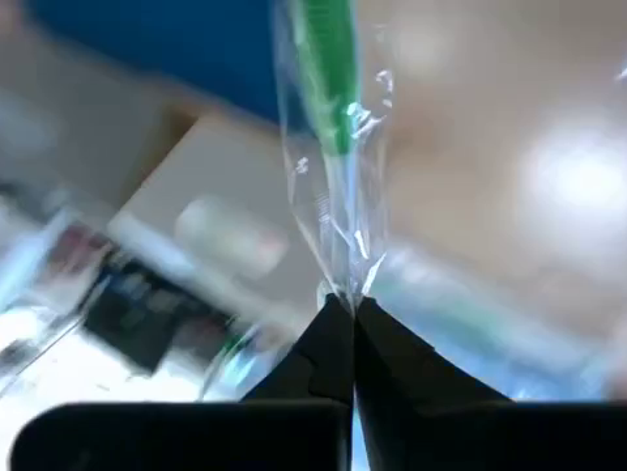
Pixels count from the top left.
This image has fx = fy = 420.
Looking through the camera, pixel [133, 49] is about 23 cm away.
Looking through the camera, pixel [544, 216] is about 18 cm away.
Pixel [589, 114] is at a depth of 13 cm.
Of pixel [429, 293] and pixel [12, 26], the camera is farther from pixel [429, 293].
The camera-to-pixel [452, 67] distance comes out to 14 cm.
